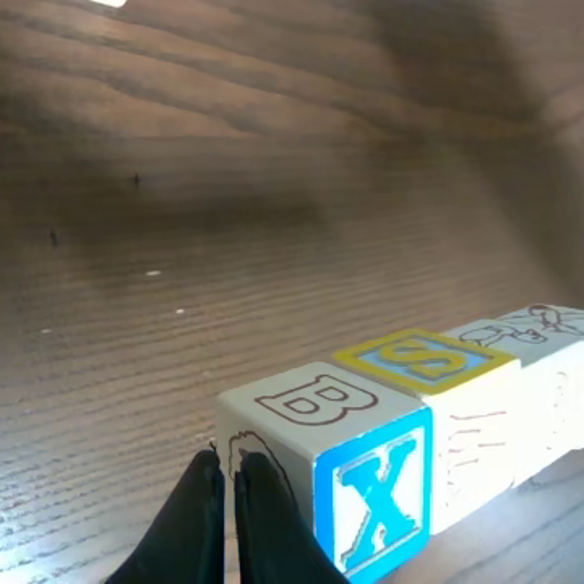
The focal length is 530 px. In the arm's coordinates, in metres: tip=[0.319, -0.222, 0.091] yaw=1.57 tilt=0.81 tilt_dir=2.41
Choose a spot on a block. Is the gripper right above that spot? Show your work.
Block: pixel (343, 432)
Going straight down, the gripper lands at: (60, 419)
Gap right in the image ≈ 0.010 m
Gap up in the image ≈ 0.010 m (as if seen from straight overhead; perspective puts the point's pixel below the landing spot)
Image right, in the arm's axes = (cos(yaw), sin(yaw)) = (cos(1.57), sin(1.57)) = (0.001, 1.000)
Image up, in the arm's axes = (-sin(yaw), cos(yaw)) = (-1.000, 0.001)
Move = gap right * image right + gap up * image up = 0.010 * (0.001, 1.000) + 0.010 * (-1.000, 0.001) = (-0.010, 0.010) m
Target = tip + move = (0.319, -0.222) + (-0.010, 0.010) = (0.309, -0.212) m
Length of the move = sqrt((-0.010)^2 + 0.010^2) = 0.014 m
Lined up (within 0.02 m)? 0.014 < 0.02, so yes
